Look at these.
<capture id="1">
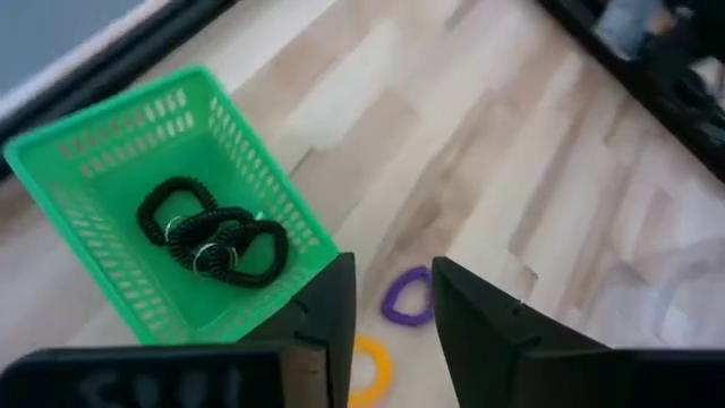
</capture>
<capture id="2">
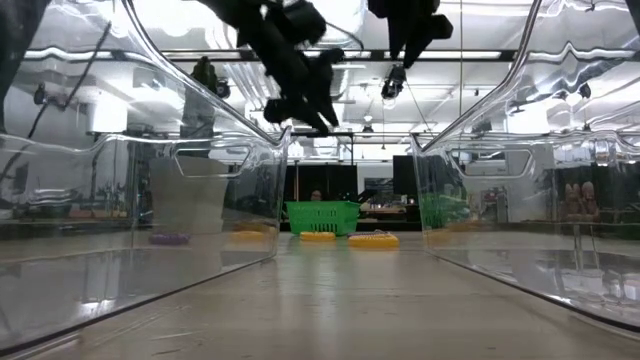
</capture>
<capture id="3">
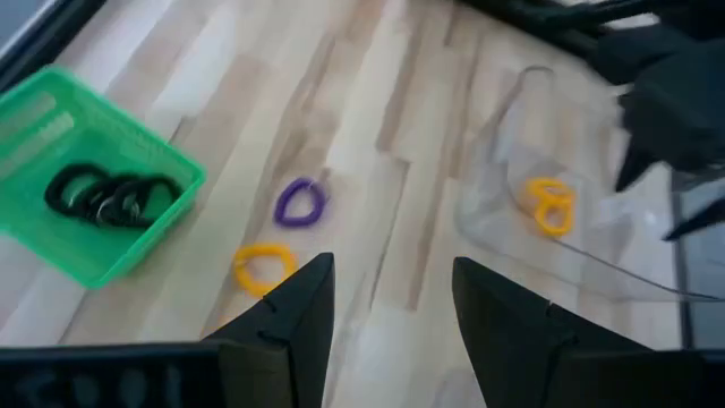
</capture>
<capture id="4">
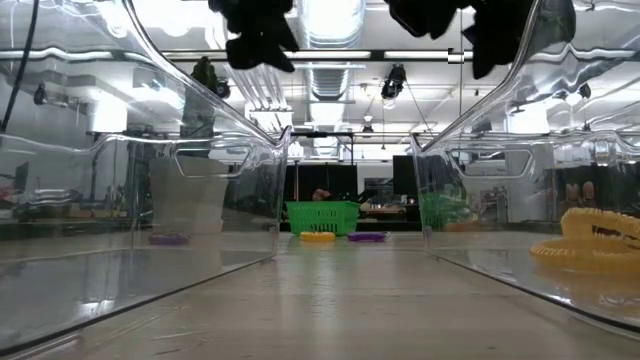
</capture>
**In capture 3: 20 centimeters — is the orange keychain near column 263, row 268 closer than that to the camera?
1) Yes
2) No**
2) No

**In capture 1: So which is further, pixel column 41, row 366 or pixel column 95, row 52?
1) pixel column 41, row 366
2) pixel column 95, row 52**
2) pixel column 95, row 52

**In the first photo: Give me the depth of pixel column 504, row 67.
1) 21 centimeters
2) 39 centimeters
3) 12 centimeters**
2) 39 centimeters

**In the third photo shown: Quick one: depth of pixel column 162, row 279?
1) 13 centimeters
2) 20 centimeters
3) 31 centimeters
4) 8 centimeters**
3) 31 centimeters

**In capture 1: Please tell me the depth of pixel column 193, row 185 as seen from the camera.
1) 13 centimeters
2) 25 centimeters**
2) 25 centimeters

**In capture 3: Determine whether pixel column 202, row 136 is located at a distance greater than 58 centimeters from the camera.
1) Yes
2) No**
2) No

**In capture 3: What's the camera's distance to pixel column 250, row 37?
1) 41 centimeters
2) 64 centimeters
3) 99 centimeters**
1) 41 centimeters

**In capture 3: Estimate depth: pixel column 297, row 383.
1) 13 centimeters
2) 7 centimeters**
2) 7 centimeters

